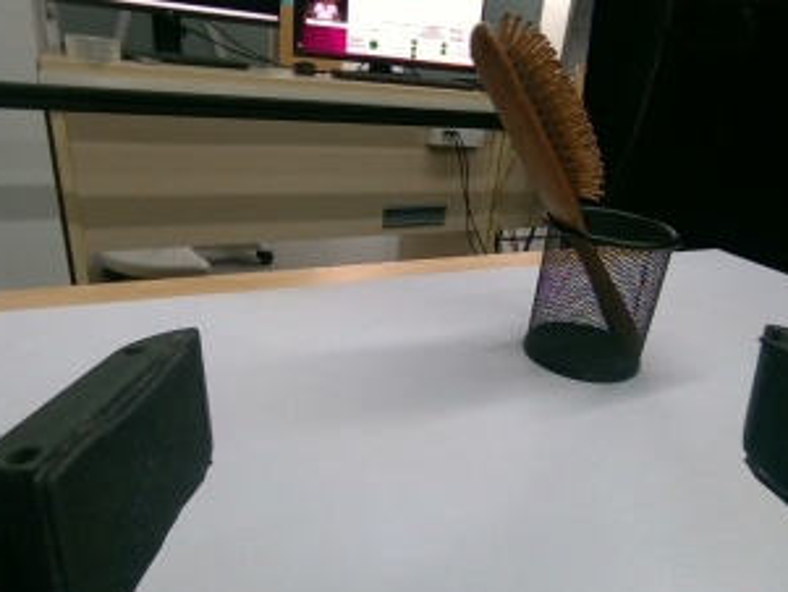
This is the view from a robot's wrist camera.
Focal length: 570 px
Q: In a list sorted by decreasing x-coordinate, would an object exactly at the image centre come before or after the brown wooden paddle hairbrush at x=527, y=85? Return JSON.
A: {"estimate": "after"}
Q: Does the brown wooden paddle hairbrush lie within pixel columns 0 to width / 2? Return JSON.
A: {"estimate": "no"}
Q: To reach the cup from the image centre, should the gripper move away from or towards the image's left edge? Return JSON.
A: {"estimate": "away from"}
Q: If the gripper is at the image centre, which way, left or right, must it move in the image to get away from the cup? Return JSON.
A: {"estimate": "left"}
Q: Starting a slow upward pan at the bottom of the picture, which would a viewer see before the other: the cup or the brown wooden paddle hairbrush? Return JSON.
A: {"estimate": "the cup"}
